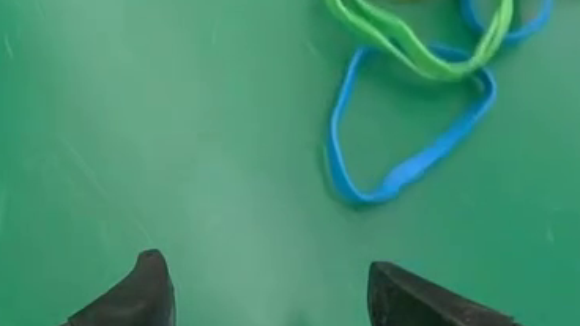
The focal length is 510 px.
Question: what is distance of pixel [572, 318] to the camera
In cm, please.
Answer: 16.5

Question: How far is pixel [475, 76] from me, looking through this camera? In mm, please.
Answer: 193

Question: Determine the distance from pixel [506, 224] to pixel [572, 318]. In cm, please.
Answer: 3.4

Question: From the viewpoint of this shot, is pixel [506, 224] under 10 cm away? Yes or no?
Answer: no

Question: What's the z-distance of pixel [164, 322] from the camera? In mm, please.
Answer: 91

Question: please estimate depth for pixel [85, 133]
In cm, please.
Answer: 15.7

